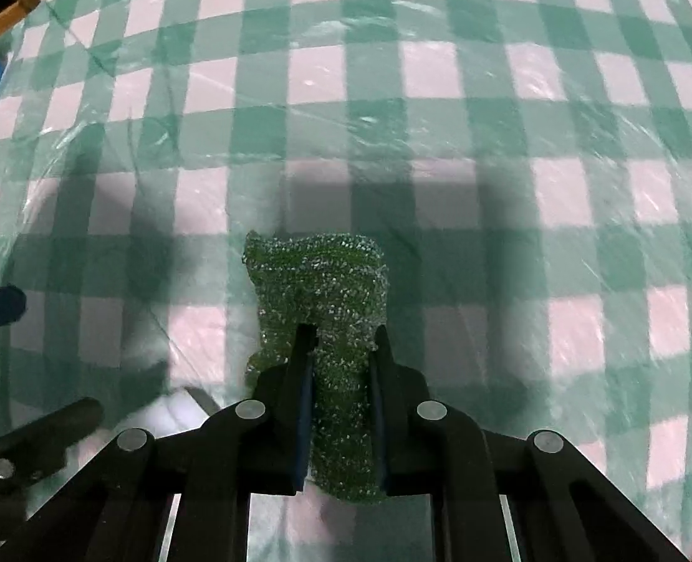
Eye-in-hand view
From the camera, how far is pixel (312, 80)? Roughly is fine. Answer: around 182 mm
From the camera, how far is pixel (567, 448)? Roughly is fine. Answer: around 66 mm
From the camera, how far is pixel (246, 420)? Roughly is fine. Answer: around 78 mm
